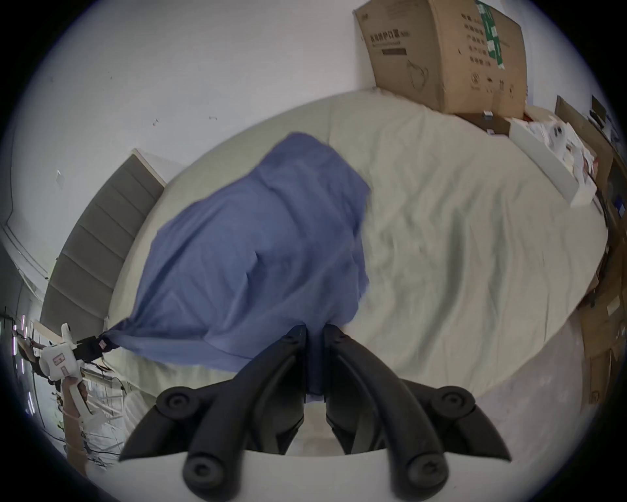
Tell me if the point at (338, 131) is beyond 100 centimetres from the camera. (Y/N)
N
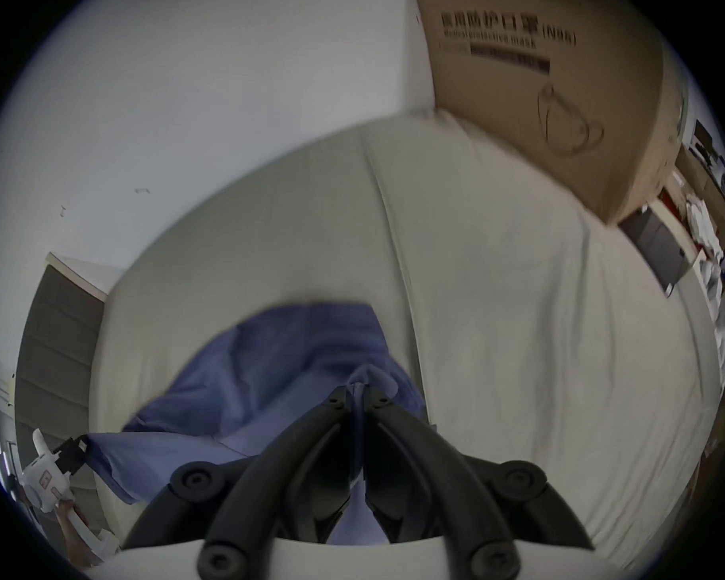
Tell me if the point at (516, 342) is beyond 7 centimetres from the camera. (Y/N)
Y
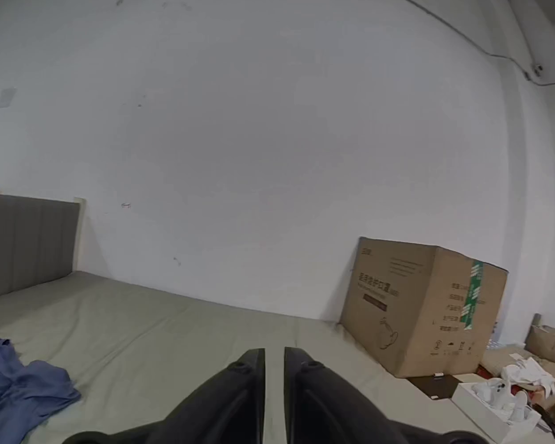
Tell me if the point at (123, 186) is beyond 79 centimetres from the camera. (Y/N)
Y
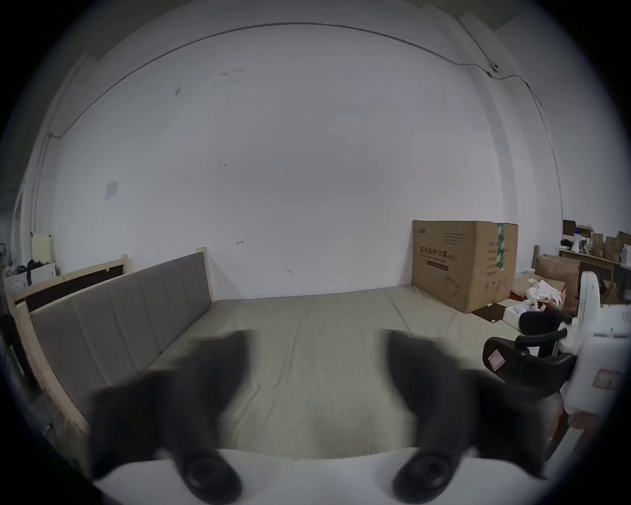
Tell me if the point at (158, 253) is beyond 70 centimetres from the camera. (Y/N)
Y
